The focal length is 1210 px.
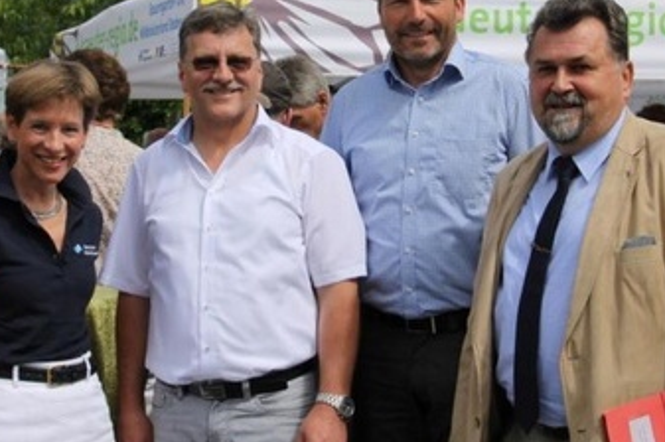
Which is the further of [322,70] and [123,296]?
[322,70]

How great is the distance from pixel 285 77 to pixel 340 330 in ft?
6.34

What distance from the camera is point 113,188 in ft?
13.6

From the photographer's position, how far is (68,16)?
678 inches

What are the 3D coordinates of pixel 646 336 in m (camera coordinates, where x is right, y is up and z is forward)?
(0.67, -0.24, 2.64)

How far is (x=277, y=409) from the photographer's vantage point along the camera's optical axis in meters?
3.01

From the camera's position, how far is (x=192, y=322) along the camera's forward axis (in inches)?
119

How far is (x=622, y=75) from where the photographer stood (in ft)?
9.40

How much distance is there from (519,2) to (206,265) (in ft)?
10.7

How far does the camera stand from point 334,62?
5.56 m

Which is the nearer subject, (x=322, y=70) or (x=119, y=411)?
(x=119, y=411)

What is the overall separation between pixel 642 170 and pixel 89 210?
139 centimetres

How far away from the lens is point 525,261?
9.43 ft

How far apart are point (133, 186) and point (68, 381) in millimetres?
565

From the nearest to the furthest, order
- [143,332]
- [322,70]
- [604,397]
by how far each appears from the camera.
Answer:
[604,397], [143,332], [322,70]

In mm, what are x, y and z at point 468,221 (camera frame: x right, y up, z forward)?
(356, -2, 3207)

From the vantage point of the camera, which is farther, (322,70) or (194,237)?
(322,70)

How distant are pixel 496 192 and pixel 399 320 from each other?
437 millimetres

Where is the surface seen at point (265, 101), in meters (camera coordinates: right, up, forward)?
(-0.25, 0.45, 4.49)

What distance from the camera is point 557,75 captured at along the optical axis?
280cm

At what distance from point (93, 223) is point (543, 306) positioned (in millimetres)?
1172

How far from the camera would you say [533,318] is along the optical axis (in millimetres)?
2794

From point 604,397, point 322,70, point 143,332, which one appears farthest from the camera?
point 322,70
